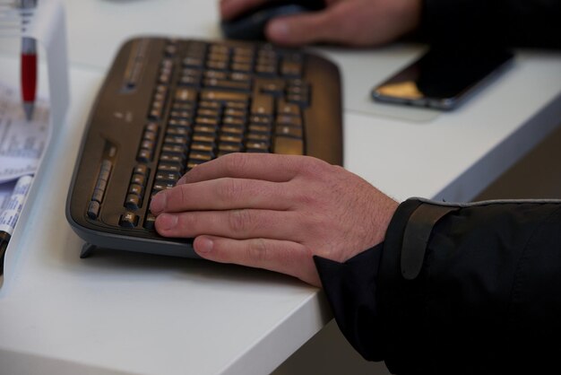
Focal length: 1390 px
> What's the range from the camera to the ergonomic keyboard at (193, 128)? Answer in cm. Digits only.
107.9
